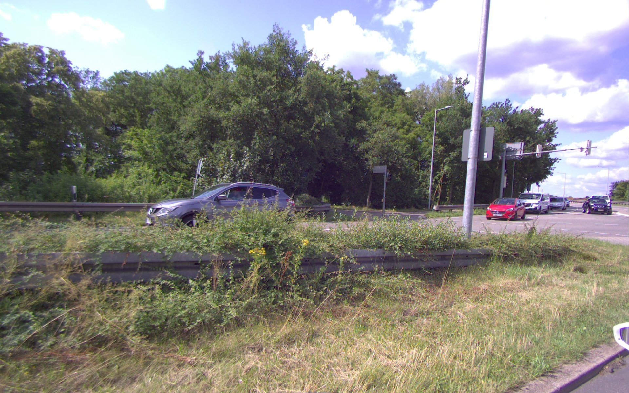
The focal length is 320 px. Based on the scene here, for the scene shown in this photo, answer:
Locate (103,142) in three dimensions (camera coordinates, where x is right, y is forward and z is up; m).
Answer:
(-19.97, 30.13, 5.08)

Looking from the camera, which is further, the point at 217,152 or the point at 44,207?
the point at 217,152

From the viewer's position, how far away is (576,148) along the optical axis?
92.0 feet

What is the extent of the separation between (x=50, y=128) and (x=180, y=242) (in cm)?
3141

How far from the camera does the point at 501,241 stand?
6.40m

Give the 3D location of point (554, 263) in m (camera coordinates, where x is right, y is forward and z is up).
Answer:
(4.67, 6.33, -1.23)

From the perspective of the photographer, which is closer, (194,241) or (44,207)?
(194,241)

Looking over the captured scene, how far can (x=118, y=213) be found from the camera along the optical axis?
13.1 m

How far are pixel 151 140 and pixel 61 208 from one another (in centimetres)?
1520

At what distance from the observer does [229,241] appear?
3.57m

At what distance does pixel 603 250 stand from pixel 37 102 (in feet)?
115

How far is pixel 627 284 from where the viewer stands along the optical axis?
5.33m

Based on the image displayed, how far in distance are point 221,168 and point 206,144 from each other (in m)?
4.88

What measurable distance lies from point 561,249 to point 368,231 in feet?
19.3

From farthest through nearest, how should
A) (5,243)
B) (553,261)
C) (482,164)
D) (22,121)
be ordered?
(482,164), (22,121), (553,261), (5,243)

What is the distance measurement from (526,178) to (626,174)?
1738 inches

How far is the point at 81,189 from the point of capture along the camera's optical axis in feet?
43.3

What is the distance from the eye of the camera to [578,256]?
24.2ft

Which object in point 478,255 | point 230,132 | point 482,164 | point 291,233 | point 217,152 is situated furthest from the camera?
point 482,164

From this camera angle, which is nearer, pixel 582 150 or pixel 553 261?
pixel 553 261

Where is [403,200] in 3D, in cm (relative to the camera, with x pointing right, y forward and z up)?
(780, 2890, -16)

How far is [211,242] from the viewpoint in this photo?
3.36 metres

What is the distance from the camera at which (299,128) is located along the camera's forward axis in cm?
1823
